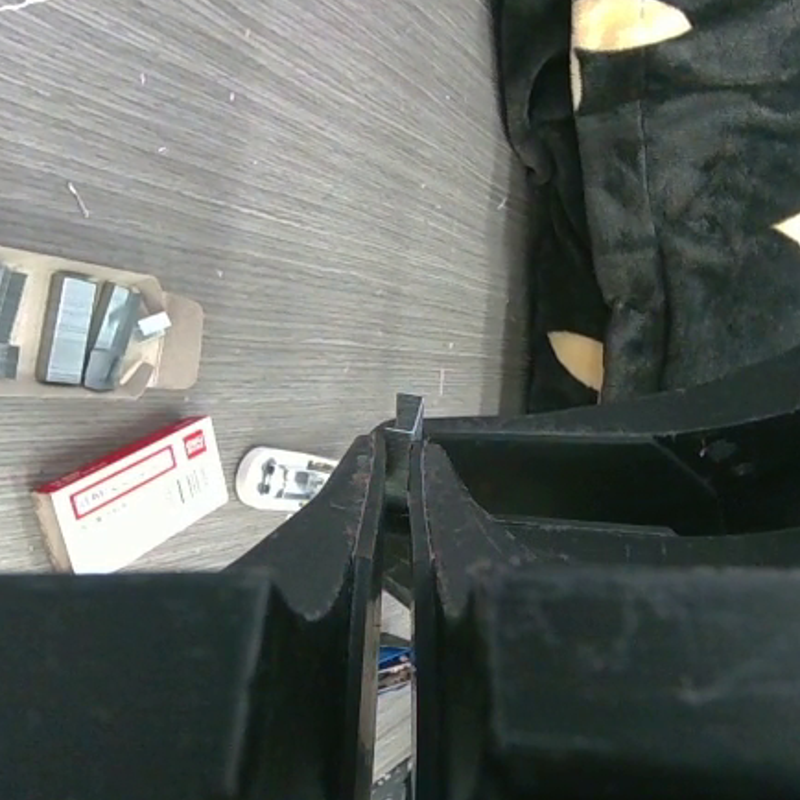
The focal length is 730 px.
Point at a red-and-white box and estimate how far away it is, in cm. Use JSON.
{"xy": [135, 491], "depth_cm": 25.5}
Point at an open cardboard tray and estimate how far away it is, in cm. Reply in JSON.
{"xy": [72, 319], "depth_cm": 23.7}
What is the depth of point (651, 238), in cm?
46.5
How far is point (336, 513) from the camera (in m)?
0.10
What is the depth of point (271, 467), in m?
0.33
